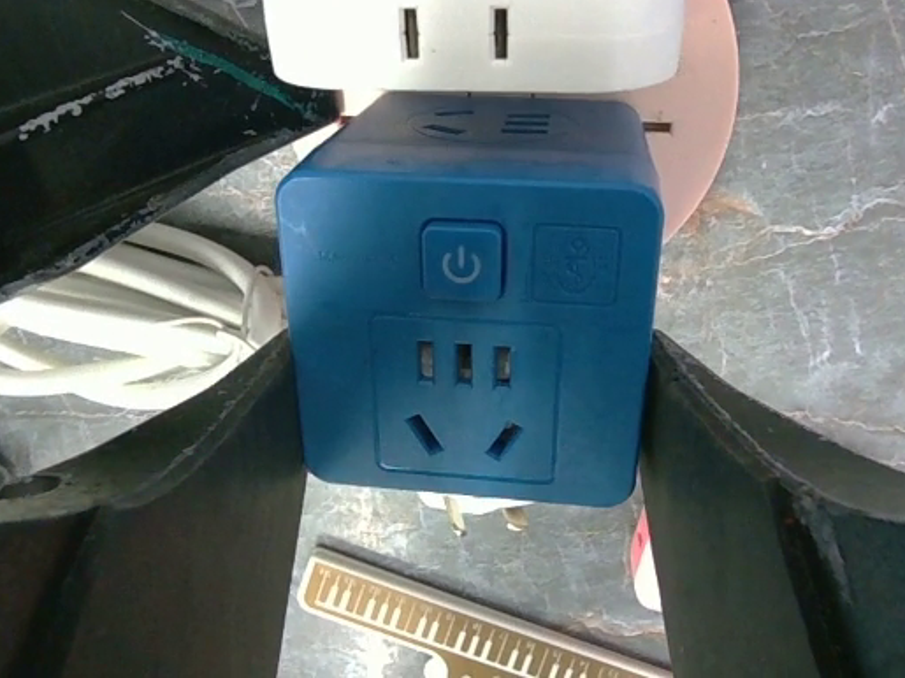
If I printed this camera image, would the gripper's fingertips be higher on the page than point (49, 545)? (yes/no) yes
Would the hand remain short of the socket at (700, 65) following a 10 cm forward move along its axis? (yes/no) no
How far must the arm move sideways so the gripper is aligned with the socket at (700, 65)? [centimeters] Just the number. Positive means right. +4.7
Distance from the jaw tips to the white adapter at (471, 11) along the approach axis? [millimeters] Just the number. 10
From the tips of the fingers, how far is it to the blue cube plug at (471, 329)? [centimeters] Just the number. 3.3
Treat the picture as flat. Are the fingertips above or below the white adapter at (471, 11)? below
